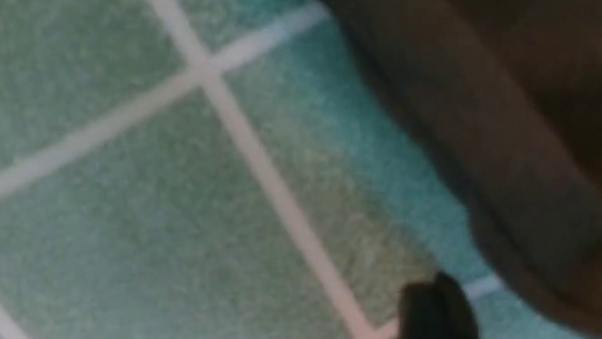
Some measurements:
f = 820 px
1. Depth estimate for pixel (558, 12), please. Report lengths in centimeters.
Around 10.9 centimeters
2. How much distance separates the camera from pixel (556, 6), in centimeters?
Around 10.9 centimeters
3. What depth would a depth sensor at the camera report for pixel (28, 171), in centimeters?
Around 10.7 centimeters
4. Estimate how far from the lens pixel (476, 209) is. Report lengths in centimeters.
Around 11.6 centimeters
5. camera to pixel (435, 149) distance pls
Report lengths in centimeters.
Around 11.2 centimeters
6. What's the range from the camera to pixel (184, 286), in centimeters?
Around 11.7 centimeters
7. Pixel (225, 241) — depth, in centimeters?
Around 11.5 centimeters
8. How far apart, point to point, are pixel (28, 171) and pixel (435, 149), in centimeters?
Around 5.3 centimeters
